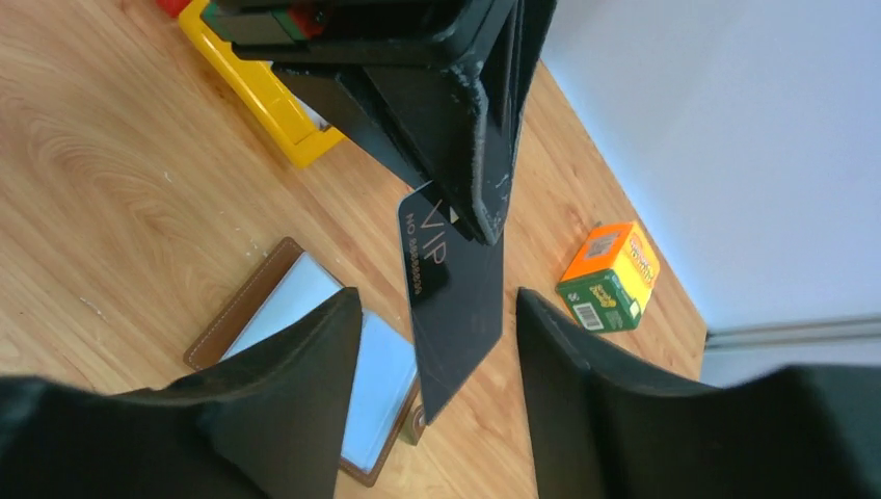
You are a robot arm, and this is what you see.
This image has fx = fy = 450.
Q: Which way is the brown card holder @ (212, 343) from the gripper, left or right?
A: left
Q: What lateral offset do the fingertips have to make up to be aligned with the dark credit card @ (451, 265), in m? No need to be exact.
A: right 0.01 meters
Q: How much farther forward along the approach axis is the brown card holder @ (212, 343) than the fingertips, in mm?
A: 42 millimeters
